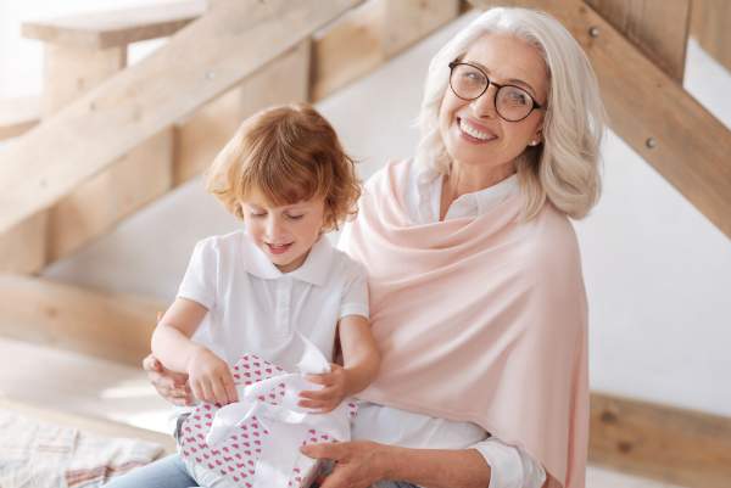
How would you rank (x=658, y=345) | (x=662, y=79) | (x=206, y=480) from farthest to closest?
(x=658, y=345) → (x=662, y=79) → (x=206, y=480)

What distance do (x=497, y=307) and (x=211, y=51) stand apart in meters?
1.46

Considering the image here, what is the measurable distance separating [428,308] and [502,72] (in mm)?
447

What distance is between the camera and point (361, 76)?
3.72 m

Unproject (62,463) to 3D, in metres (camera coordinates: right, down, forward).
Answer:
(-0.64, 0.46, 2.49)

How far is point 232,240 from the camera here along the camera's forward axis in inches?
81.0

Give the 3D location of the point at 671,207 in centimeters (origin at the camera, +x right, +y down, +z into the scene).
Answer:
(91, -11, 350)

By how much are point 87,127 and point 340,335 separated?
169 cm

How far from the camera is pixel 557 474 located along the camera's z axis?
6.81ft

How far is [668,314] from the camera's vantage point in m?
3.56

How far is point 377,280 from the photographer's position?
7.25ft

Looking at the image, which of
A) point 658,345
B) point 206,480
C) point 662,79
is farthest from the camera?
point 658,345

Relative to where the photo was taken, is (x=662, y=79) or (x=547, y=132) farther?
(x=662, y=79)

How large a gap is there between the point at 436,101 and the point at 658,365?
1690mm

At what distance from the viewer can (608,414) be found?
3.52 m

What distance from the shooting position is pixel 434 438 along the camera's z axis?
209 centimetres

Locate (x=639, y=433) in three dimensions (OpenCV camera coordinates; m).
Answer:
(0.81, 0.56, 3.50)

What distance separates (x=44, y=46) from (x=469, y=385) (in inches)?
83.2

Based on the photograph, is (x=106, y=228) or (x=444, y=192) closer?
(x=444, y=192)

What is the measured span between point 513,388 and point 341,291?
345 millimetres

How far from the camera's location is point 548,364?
205 centimetres

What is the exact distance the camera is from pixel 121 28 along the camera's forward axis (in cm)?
330

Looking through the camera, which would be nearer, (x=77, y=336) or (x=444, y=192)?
(x=444, y=192)
